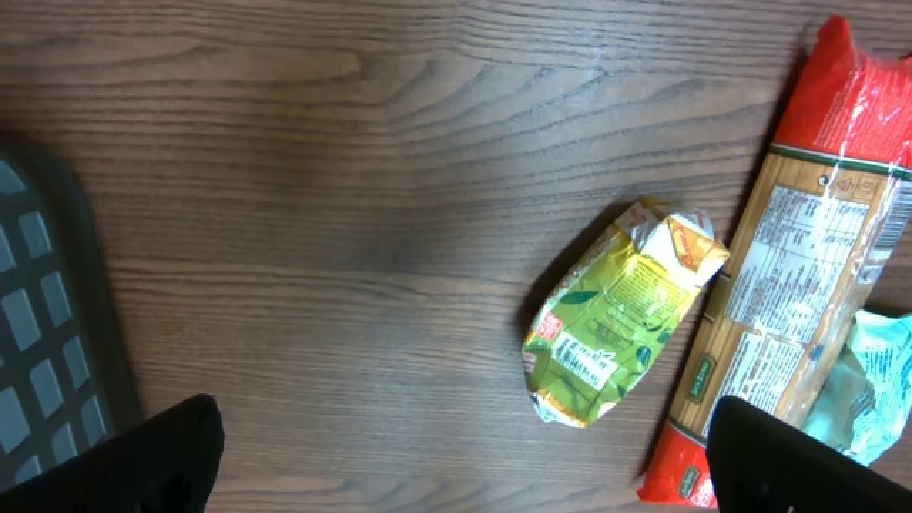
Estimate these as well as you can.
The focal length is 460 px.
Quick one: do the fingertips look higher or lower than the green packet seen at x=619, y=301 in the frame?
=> In the frame, the fingertips appear lower than the green packet seen at x=619, y=301.
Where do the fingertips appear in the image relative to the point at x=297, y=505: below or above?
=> In the image, the fingertips are above the point at x=297, y=505.
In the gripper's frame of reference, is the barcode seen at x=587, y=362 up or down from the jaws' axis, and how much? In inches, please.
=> For the arm to point straight at the barcode seen at x=587, y=362, its up/down shift in the tool frame is 3.8 in down.
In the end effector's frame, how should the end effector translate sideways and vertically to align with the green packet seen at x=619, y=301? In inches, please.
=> Move 3.4 in to the right and 2.2 in down.
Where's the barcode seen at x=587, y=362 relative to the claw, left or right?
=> Right, no doubt.
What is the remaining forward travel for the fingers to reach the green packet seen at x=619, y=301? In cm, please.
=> About 13.9 cm.
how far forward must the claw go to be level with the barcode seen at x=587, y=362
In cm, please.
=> Around 13.9 cm to go.
